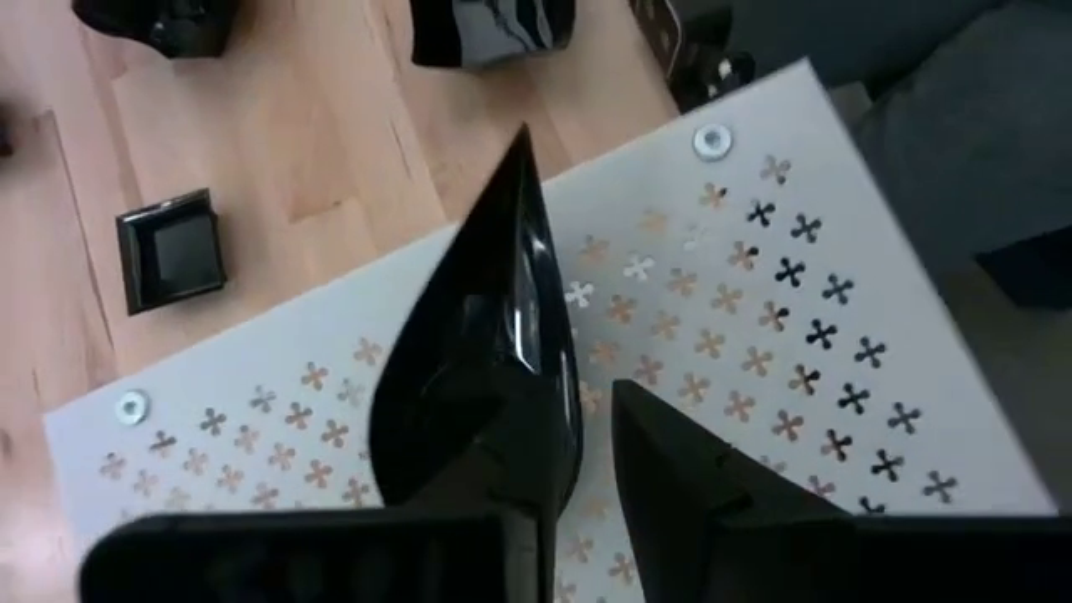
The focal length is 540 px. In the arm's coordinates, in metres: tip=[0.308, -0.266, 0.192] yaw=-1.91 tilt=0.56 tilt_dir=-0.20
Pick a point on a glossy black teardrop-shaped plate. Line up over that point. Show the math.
Glossy black teardrop-shaped plate: at (478, 335)
Spot straight below the gripper: (591, 404)
Offset right in the picture ≈ -0.025 m
Offset up in the picture ≈ 0.014 m
Picture right, in the arm's axes = (cos(yaw), sin(yaw)) = (cos(-1.91), sin(-1.91)) = (-0.333, -0.943)
Picture up, in the arm's axes = (-sin(yaw), cos(yaw)) = (0.943, -0.333)
Move = offset right * picture right + offset up * picture up = -0.025 * (-0.333, -0.943) + 0.014 * (0.943, -0.333) = (0.022, 0.019) m
New position = tip + move = (0.308, -0.266) + (0.022, 0.019) = (0.330, -0.247) m
Distance to move = sqrt(0.022^2 + 0.019^2) = 0.029 m
Lined up before the move (within 0.02 m)? 0.029 >= 0.02, so no
